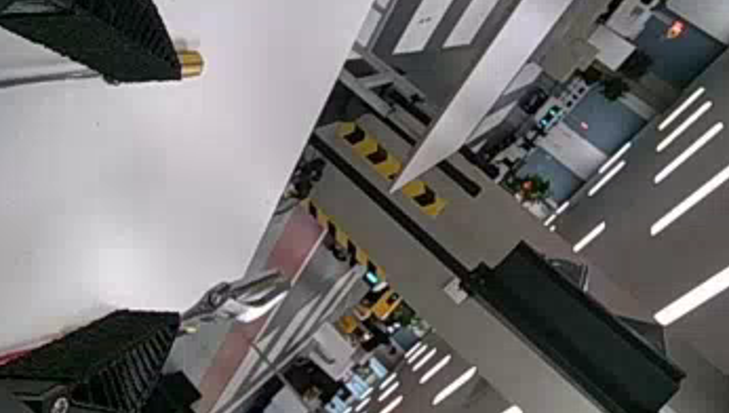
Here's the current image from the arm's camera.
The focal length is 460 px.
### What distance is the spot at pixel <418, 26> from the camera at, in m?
2.615 metres.

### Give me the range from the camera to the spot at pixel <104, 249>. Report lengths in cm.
The spot at pixel <104, 249> sits about 46.8 centimetres away.

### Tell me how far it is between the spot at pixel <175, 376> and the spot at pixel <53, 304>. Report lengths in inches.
I get 136.6 inches.

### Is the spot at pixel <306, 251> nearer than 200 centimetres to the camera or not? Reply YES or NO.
NO

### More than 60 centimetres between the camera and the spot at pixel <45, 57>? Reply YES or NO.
NO

